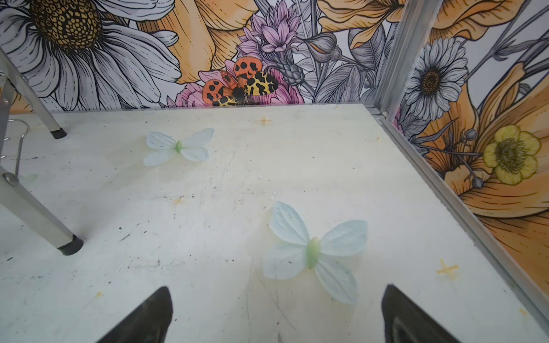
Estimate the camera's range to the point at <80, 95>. Approx. 0.411 m.
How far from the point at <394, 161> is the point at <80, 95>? Approx. 0.568 m.
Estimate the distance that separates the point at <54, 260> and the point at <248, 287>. Approx. 0.184 m.
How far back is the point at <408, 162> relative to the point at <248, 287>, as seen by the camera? Approx. 0.118 m.
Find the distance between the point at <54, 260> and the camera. Approx. 0.196 m.
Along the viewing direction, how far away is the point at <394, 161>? Approx. 0.300 m.
